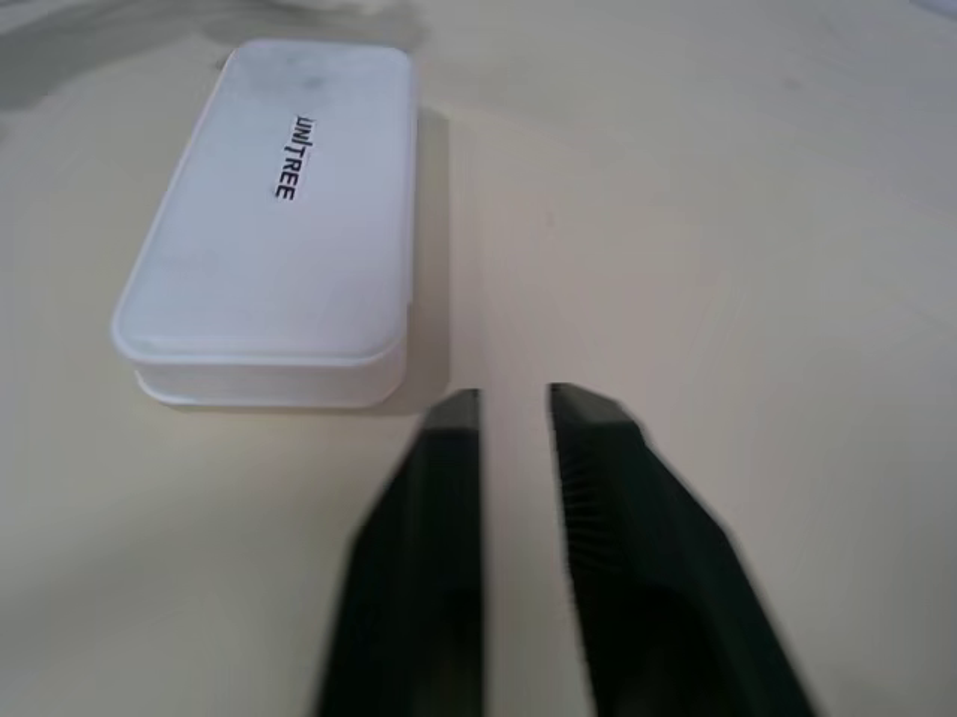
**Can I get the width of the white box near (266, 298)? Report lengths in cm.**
My estimate is 7.0cm.

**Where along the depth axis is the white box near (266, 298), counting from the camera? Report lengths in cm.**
Estimated at 14.8cm.

